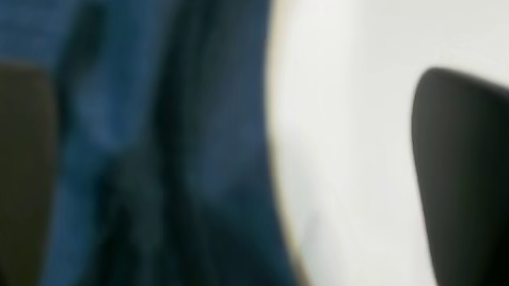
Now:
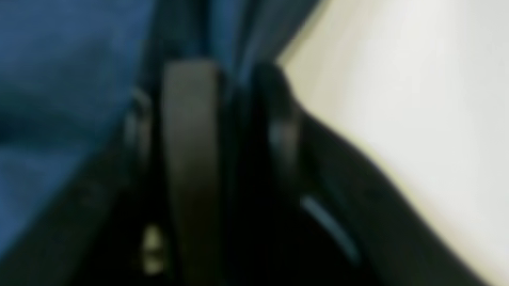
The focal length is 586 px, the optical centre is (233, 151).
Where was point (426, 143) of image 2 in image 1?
[305, 179]
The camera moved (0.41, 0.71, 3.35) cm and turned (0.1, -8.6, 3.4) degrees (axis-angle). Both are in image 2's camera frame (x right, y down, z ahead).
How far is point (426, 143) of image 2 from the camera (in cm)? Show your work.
In image 1: (305, 179)
Lens distortion: small
Corrected for the turn = (305, 179) rotated by (-0.1, 8.6, -3.4) degrees = (398, 174)
Parallax in y = 174 - 143 = 31 px
Pixels from centre = 174 - 151 = 23 px
Depth = (focal length · move down - pixels from centre · move ahead) / parallax = (586 · 0.71 - 23 · 3.35) / 31 = (416.06 - 77.05) / 31 = 339.01 / 31 = 10.9 cm
